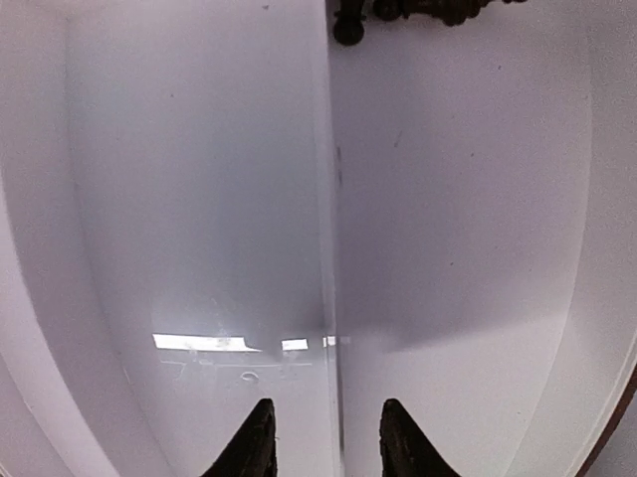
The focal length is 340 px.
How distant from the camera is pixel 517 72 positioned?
3.32 inches

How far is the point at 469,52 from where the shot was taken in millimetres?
82

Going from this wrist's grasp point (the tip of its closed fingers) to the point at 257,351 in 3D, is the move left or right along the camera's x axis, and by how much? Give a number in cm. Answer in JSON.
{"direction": "left", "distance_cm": 2.3}

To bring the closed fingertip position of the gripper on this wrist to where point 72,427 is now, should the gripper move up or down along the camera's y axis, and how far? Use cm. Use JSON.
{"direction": "down", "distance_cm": 3.9}

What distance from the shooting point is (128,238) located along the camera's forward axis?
0.091 metres

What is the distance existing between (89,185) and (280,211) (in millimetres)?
60

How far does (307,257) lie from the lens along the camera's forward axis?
0.097 meters

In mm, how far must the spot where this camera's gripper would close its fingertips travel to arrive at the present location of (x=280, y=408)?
28

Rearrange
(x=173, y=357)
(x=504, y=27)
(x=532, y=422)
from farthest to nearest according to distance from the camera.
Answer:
(x=532, y=422)
(x=173, y=357)
(x=504, y=27)

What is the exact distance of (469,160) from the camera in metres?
0.092

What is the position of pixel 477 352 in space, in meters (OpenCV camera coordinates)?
(0.057, 0.043, 0.111)

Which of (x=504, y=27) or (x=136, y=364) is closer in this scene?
(x=504, y=27)

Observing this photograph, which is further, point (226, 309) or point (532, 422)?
point (532, 422)

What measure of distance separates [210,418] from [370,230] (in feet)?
0.306

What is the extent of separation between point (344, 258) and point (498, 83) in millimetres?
71

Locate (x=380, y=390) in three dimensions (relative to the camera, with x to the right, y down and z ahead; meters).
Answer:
(0.021, 0.056, 0.113)

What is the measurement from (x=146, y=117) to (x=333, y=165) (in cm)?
5.4

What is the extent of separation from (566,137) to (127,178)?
0.140m

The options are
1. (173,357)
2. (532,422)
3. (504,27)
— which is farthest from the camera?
(532,422)

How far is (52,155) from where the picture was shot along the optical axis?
0.263 ft

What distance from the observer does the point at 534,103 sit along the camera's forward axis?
0.087 metres

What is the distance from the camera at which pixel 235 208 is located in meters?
0.091

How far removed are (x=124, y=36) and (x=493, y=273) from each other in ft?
0.447

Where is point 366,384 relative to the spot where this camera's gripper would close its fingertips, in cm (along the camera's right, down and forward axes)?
(1.4, -0.2, 1.9)

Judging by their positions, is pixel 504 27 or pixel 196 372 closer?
pixel 504 27

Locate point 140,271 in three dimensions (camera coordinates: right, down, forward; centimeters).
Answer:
(-5.7, 1.1, 9.4)

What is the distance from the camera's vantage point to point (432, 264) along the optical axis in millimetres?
100
